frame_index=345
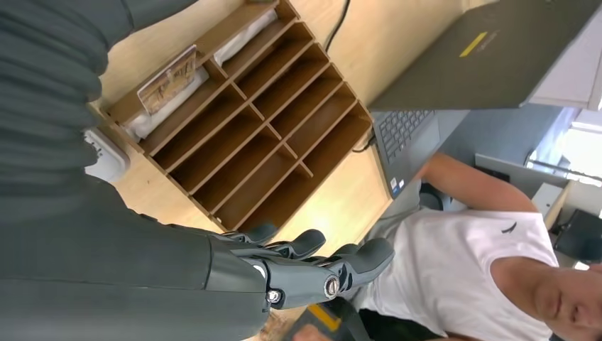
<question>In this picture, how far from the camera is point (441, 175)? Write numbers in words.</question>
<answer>Seventy-eight centimetres.</answer>
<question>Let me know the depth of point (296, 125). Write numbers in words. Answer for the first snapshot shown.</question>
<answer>Thirty-two centimetres.</answer>
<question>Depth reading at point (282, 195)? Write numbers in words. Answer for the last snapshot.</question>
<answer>Thirty-two centimetres.</answer>
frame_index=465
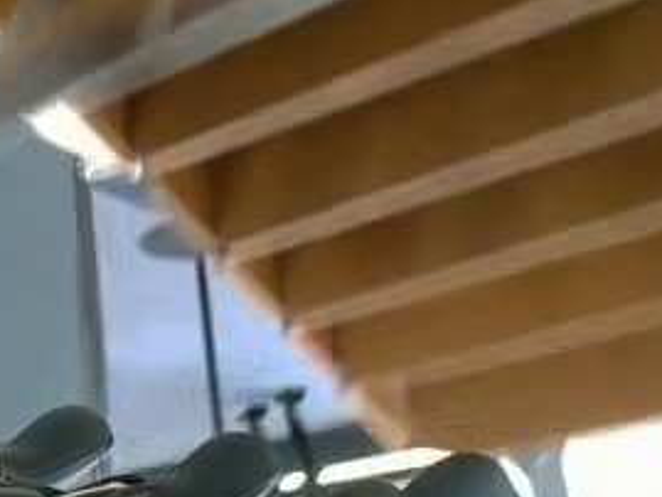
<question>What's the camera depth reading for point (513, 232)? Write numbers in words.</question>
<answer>Twenty-one centimetres.</answer>
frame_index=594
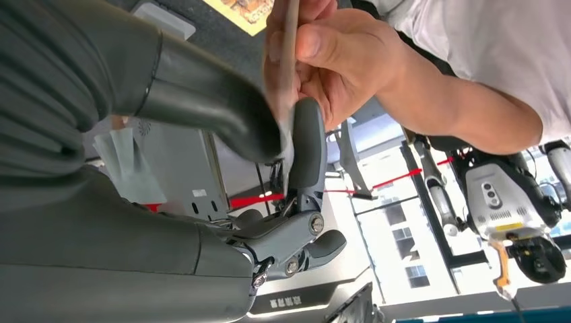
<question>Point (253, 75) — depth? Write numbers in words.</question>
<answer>Two hundred eight centimetres.</answer>
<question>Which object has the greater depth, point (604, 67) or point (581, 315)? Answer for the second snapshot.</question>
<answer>Point (581, 315).</answer>
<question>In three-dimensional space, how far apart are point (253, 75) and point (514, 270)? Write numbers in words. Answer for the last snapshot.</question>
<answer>One hundred ninety-one centimetres.</answer>
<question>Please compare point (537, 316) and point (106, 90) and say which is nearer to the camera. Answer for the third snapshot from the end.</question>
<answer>Point (106, 90).</answer>
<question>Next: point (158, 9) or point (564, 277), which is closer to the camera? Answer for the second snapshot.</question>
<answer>Point (158, 9).</answer>
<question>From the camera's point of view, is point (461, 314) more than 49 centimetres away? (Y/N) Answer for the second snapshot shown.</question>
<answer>N.</answer>
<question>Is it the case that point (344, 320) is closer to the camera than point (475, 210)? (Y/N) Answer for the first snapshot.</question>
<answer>N.</answer>
